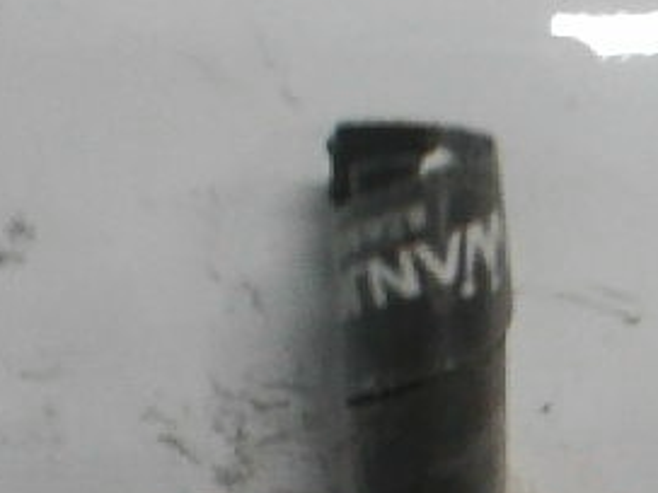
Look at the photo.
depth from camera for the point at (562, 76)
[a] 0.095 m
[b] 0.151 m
b

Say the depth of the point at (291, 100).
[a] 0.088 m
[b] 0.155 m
b

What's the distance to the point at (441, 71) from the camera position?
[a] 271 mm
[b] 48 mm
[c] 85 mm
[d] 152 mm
d

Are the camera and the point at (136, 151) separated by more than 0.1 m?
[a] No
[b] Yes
b

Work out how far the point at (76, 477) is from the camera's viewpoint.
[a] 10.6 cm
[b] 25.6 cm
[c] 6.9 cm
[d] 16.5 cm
d

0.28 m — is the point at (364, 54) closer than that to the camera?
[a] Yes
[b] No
a

